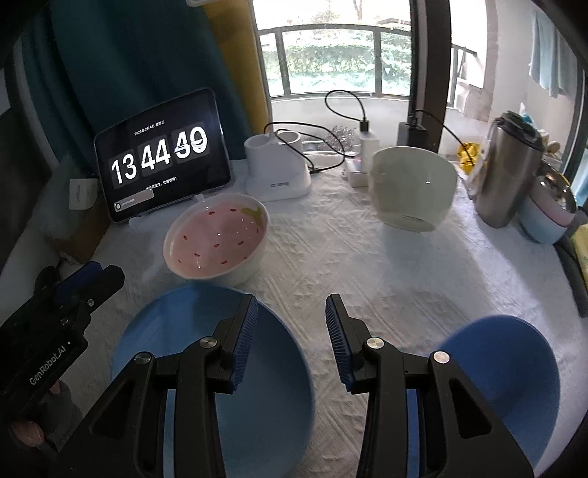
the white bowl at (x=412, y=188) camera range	0.200 m
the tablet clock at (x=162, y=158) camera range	0.312 m
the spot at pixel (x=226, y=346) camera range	0.076 m
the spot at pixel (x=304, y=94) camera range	1.556 m
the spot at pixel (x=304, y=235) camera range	0.280 m
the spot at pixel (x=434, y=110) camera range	0.356 m
